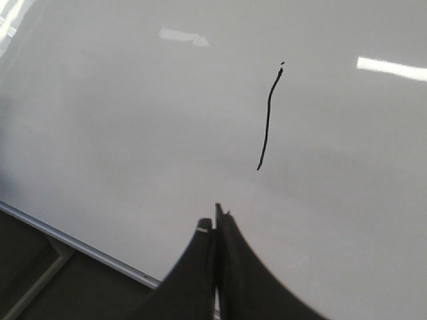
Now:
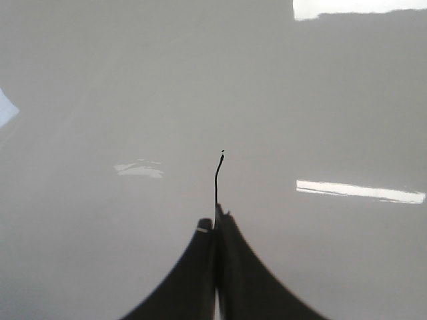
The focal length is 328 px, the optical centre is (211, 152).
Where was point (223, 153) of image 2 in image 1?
[282, 66]
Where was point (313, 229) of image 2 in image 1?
[384, 172]
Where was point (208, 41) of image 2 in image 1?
out of view
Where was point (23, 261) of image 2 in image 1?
[68, 158]
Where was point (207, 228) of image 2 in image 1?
on the gripper
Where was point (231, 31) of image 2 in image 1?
out of view
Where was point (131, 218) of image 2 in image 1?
[171, 130]
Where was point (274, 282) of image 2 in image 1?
on the gripper
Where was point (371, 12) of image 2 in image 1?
out of view
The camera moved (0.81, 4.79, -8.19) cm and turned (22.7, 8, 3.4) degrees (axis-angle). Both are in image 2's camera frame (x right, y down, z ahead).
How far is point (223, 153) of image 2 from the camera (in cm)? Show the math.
In image 1: (282, 66)
Lens distortion: small
Without the rotation = (282, 66) rotated by (-22.7, -8, -3.4) degrees = (232, 196)
Shift in y = 196 - 153 = 43 px
Pixels from centre = 196 - 152 = 44 px
Depth = (focal length * move down - pixels from centre * move ahead) / shift = (328 * 4.79 - 44 * (-8.19)) / 43 = (1571.12 - (-360.36)) / 43 = 1931.48 / 43 = 44.9 cm
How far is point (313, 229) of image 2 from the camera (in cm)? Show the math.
In image 1: (384, 172)
Lens distortion: small
Without the rotation = (384, 172) rotated by (-22.7, -8, -3.4) degrees = (348, 297)
Shift in y = 297 - 229 = 68 px
Pixels from centre = 297 - 152 = 145 px
Depth = (focal length * move down - pixels from centre * move ahead) / shift = (328 * 4.79 - 145 * (-8.19)) / 68 = (1571.12 - (-1187.55)) / 68 = 2758.67 / 68 = 40.6 cm
